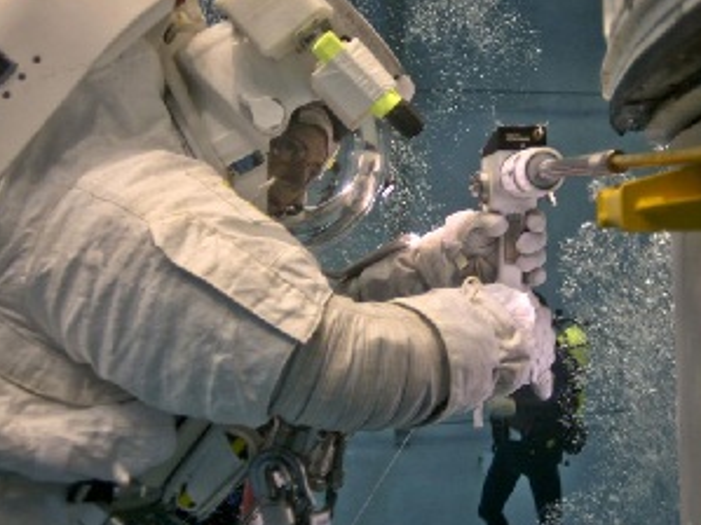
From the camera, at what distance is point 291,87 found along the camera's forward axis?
5.89 ft

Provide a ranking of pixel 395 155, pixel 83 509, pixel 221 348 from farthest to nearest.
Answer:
pixel 395 155, pixel 83 509, pixel 221 348

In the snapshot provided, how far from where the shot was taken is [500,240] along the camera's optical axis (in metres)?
2.05

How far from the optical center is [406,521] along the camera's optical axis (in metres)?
5.63

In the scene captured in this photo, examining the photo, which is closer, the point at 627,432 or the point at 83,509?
the point at 83,509

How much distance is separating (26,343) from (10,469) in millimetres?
212

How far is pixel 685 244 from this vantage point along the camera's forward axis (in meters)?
1.19

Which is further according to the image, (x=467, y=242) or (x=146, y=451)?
(x=467, y=242)

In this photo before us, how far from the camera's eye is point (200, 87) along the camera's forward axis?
181 centimetres

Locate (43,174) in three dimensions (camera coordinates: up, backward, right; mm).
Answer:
(152, -1528, -523)

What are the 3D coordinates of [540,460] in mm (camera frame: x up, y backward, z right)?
(-1035, -4449, 996)

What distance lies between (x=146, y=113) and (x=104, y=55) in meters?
0.14

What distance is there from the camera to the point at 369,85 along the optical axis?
68.7 inches

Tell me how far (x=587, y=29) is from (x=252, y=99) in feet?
17.0

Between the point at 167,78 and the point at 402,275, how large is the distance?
79 cm

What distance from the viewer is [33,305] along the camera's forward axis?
1475 mm

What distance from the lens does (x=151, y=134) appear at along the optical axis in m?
1.62

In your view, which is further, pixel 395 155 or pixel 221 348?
pixel 395 155

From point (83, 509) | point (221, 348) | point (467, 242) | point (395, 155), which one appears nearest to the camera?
point (221, 348)

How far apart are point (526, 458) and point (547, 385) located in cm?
251

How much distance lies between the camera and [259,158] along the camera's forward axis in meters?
1.84

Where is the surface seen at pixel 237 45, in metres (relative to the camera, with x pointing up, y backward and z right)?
(0.45, -1.79, -0.23)

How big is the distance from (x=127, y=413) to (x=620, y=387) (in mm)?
5236
